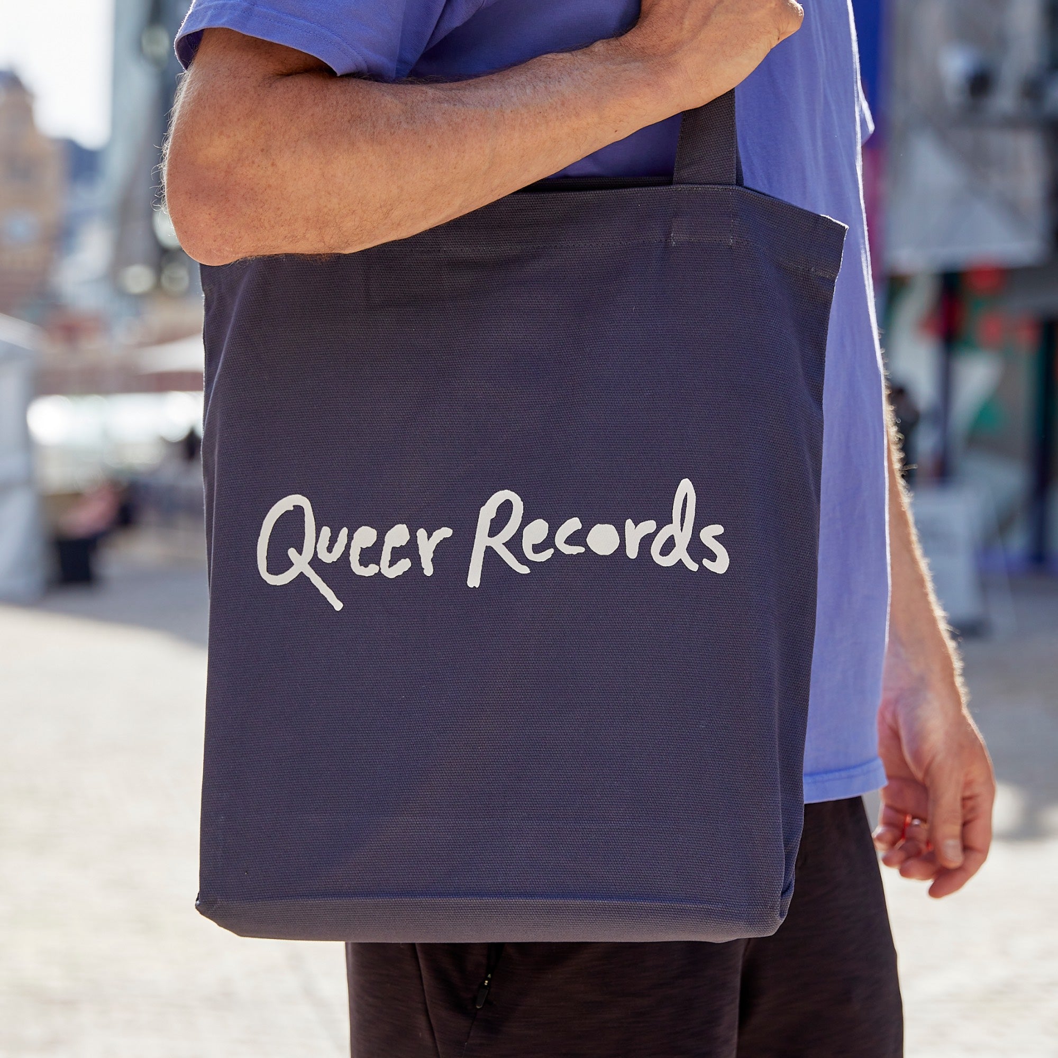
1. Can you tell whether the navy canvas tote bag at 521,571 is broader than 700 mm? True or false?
False.
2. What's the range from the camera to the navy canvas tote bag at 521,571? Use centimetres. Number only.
124.3
